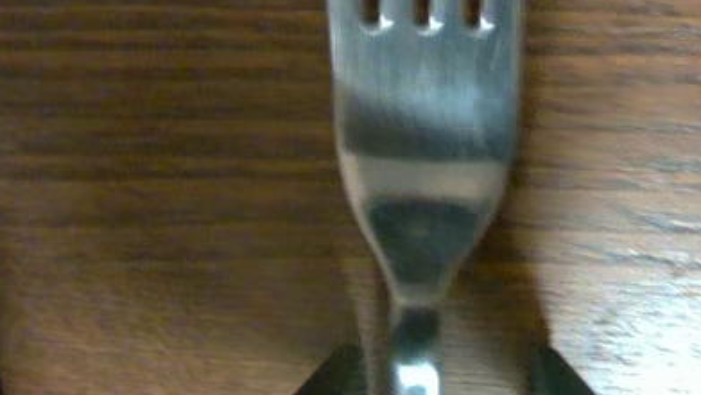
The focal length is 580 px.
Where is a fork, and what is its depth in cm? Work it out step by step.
Location: (427, 76)
Edge pixels: (340, 164), (512, 159)
Size in pixels = sqrt((512 - 340)^2 + (164 - 159)^2) = 172 px
Actual size: about 2.5 cm
Depth = focal length * actual size / size in pixels = 580 * 2.5 / 172 = 8.4 cm
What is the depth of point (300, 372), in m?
0.101
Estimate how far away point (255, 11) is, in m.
0.084
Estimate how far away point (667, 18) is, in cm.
8.0
